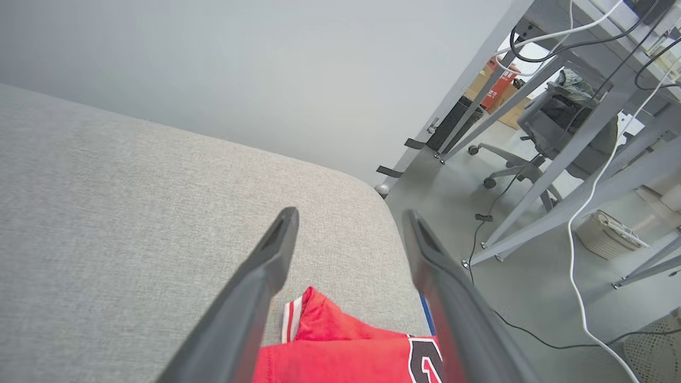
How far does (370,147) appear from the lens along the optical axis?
1.757 ft

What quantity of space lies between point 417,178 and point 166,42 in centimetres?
130.4

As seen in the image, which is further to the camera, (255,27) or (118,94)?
(118,94)

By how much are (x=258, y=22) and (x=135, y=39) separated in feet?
0.623

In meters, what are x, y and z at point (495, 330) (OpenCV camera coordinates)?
(0.036, 0.032, 0.059)

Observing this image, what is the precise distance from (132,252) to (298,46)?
0.347m

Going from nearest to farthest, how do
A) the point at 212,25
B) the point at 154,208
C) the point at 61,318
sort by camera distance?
1. the point at 61,318
2. the point at 154,208
3. the point at 212,25

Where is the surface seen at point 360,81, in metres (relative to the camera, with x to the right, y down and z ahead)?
(0.036, -0.182, 0.439)

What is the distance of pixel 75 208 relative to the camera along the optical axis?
8.04 inches

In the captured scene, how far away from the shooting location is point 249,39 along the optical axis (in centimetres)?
38.8

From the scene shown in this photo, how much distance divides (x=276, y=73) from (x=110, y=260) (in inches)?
13.53

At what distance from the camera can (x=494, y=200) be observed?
168.2 cm

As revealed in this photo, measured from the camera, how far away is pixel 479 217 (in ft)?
4.753

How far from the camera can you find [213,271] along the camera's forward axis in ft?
0.728

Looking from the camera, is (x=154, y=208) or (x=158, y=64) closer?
(x=154, y=208)

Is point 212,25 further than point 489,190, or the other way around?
point 489,190

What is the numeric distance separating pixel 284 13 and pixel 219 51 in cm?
11.7

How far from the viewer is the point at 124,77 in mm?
415

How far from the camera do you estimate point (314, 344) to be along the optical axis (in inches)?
8.08

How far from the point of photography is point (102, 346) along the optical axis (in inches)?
6.28

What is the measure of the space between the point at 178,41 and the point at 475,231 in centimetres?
142.4

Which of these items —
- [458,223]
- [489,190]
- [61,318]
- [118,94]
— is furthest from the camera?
[489,190]

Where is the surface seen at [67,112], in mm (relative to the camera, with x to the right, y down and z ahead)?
(-284, -81, 262)
